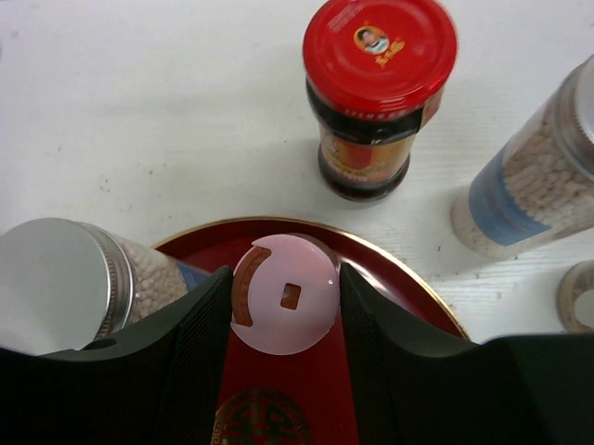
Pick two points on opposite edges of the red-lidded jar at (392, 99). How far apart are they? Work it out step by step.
Physical size: about 5.9 cm
Edges: (308, 99), (440, 99)
Apparent size = 440 - 308 = 132 px
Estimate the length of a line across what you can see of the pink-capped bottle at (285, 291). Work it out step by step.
Physical size: about 4.6 cm
Edges: (284, 354), (287, 235)
Apparent size = sqrt((287 - 284)^2 + (354 - 235)^2) = 119 px
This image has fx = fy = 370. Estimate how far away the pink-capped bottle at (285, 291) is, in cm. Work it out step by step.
Distance = focal length * physical size / apparent size = 370 * 4.6 / 119 = 14.3 cm
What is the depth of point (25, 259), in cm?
12.7
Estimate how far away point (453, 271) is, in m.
0.257
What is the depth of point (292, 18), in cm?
32.5
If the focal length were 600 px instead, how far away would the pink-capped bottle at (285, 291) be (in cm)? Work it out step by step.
Distance = focal length * physical size / apparent size = 600 * 4.6 / 119 = 23.2 cm
